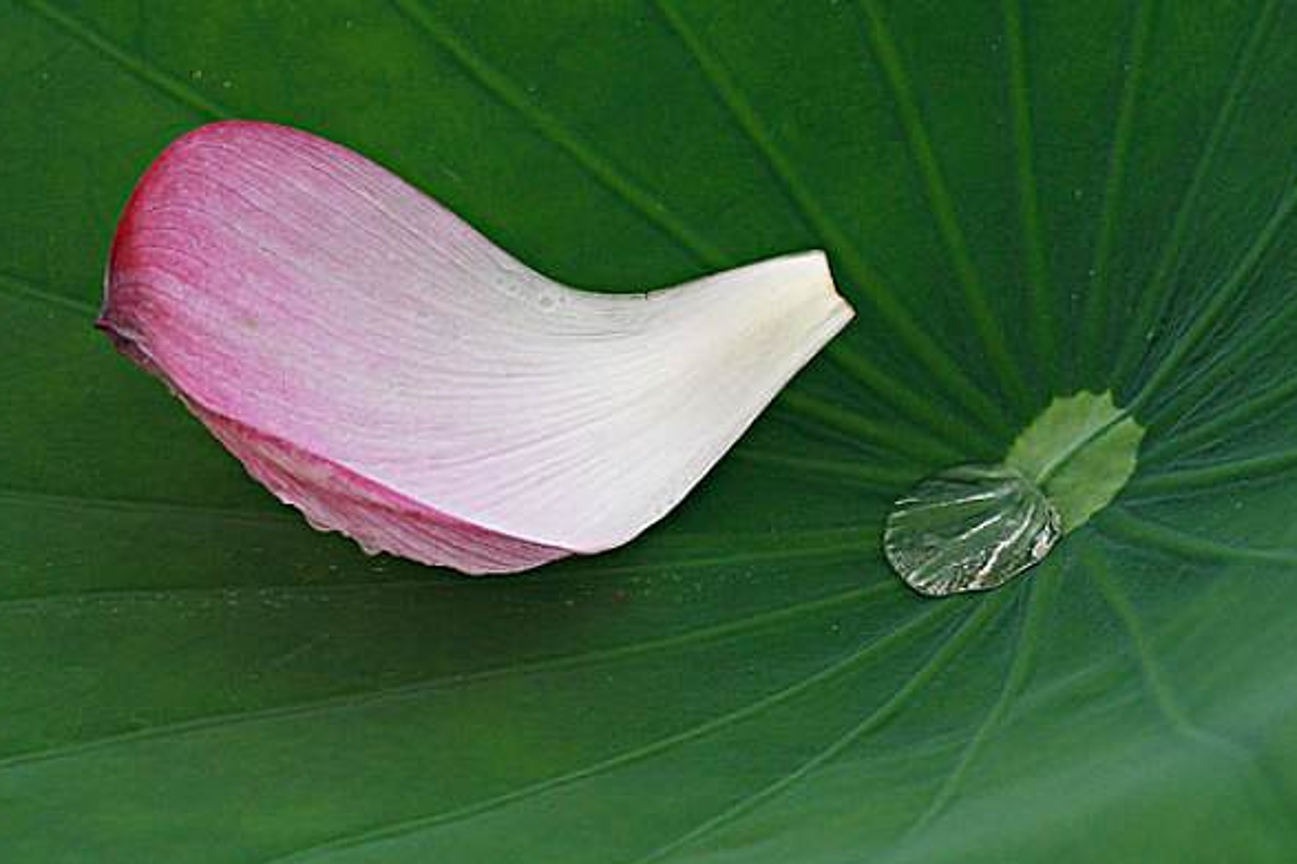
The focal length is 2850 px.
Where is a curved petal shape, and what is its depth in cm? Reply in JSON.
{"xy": [438, 354], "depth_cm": 37.8}
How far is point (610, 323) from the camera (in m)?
0.391
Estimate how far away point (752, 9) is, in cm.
42.5
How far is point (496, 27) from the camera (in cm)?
42.6
